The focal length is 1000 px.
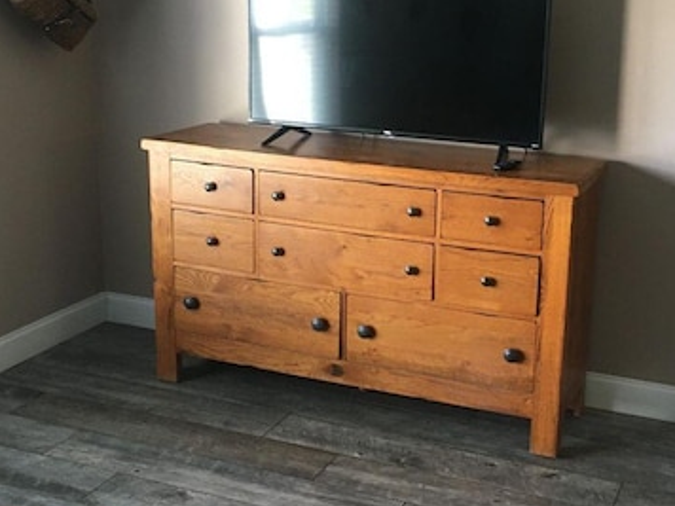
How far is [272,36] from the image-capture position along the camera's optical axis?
3.35 metres

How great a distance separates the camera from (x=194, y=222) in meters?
3.44

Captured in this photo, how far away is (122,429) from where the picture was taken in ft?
10.8

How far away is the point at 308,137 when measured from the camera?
3472mm

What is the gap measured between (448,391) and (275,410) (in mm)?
611

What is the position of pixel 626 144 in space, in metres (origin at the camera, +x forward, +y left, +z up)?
(3.15, -0.93, 0.35)

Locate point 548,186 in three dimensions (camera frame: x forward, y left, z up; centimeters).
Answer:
(283, -61, 19)

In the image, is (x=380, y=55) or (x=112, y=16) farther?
(x=112, y=16)

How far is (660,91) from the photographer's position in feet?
10.0

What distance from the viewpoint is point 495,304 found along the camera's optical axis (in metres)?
3.01

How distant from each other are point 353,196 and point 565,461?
1.05 meters

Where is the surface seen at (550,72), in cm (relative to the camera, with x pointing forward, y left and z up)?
(320, -70, 59)

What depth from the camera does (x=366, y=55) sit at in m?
3.20

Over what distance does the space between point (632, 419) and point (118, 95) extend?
7.53 feet

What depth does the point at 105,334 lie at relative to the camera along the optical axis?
13.4ft

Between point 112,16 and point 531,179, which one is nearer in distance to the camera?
point 531,179

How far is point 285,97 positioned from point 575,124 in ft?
3.20

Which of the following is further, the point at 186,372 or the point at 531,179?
the point at 186,372

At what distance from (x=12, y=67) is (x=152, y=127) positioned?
0.56 metres

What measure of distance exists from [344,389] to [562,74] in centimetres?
132

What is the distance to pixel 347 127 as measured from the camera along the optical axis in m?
3.28
